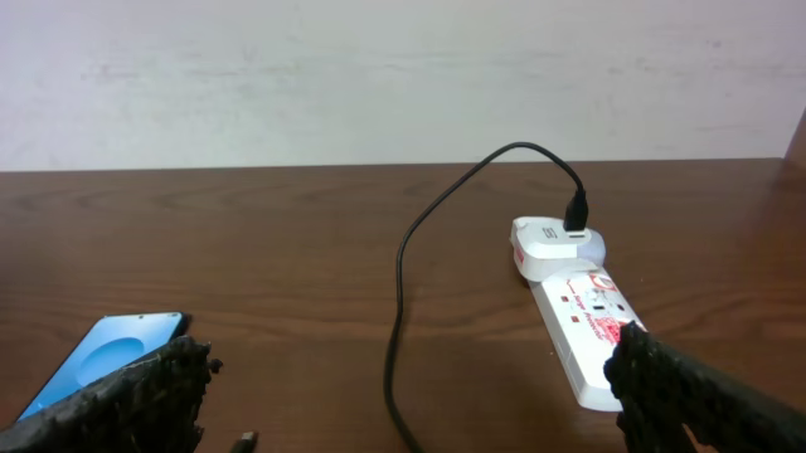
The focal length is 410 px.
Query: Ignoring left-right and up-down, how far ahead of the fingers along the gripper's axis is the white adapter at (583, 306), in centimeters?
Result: 17.9
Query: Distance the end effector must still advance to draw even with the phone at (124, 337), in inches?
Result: 7.0
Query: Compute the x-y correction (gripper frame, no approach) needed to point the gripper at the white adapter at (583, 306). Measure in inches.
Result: right 5.3; down 4.3
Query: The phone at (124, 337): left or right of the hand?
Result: left
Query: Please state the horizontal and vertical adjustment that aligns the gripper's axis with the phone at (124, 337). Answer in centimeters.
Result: left 21.6; down 14.1
